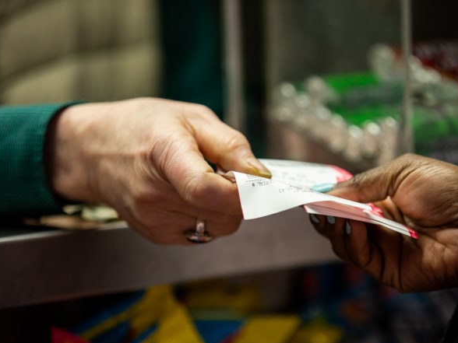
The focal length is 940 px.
the white receipt at pixel x=302, y=195 range from camera (centimeters): 56.7
